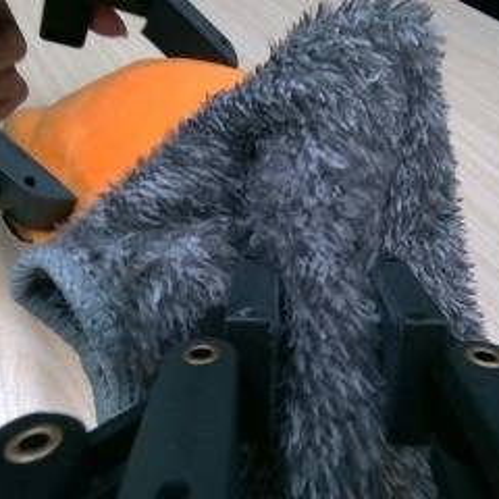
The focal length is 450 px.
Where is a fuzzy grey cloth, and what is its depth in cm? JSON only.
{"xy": [306, 167], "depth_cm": 9.7}
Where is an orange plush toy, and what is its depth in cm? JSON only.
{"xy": [86, 136], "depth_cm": 15.0}
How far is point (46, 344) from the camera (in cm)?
18.4
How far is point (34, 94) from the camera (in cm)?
29.8
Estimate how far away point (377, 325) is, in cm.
8.5
